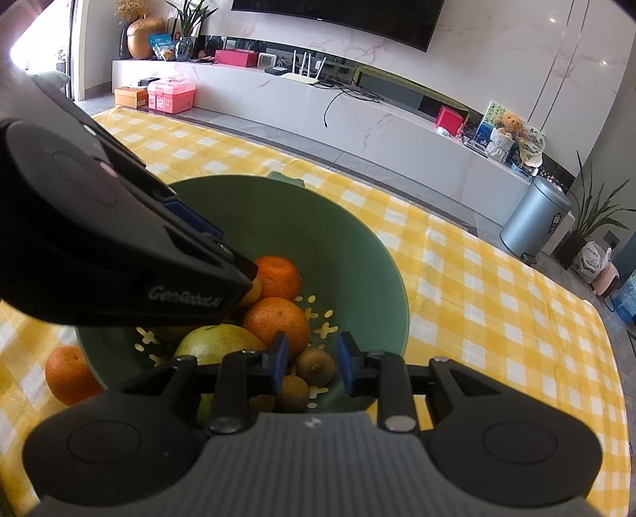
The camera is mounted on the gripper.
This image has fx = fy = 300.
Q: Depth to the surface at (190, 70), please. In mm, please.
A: Its depth is about 1488 millimetres.
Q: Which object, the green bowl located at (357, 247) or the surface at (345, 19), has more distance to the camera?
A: The more distant is the surface at (345, 19).
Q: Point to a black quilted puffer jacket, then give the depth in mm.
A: The camera can't see the black quilted puffer jacket from here.
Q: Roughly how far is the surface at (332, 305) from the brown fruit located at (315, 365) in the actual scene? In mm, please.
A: Roughly 64 millimetres in a straight line.
